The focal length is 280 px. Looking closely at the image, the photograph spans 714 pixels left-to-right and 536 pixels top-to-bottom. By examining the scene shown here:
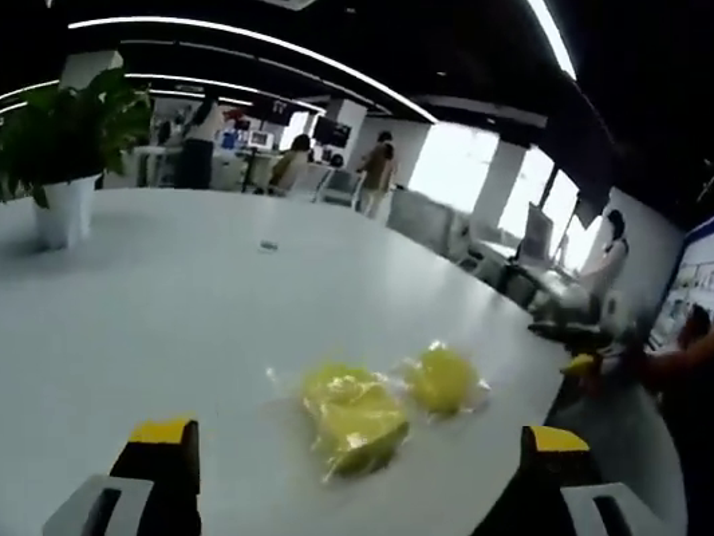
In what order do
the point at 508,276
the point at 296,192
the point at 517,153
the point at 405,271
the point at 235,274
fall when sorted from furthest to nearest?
the point at 517,153 > the point at 296,192 > the point at 508,276 > the point at 405,271 > the point at 235,274

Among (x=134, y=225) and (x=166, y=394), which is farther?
(x=134, y=225)

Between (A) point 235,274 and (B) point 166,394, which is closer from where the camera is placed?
(B) point 166,394

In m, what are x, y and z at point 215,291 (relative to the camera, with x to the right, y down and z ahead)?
(-0.202, 0.031, 0.368)

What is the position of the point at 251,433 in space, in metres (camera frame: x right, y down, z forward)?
(-0.091, 0.138, 0.198)

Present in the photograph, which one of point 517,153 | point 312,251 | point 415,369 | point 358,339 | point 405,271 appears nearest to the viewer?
point 415,369

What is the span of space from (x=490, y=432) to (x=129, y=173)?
10.959 ft

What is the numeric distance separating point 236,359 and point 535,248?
1.08 m

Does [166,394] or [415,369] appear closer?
[166,394]

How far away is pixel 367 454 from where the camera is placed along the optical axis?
0.646ft

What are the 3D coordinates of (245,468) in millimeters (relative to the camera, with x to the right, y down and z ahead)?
(-87, 152, 166)

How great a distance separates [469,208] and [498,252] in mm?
2549

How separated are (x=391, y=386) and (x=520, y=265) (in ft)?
2.67

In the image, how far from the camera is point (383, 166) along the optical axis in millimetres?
3440

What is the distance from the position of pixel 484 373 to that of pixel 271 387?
12.93 inches

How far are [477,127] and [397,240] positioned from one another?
14.196 feet

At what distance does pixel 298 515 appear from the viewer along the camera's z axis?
14.3 centimetres

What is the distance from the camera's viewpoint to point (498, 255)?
6.865ft

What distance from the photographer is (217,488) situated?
5.52 inches

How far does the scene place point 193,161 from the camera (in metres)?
2.20

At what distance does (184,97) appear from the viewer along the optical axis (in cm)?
416.5

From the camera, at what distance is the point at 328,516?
0.489ft

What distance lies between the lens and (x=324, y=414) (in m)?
0.20
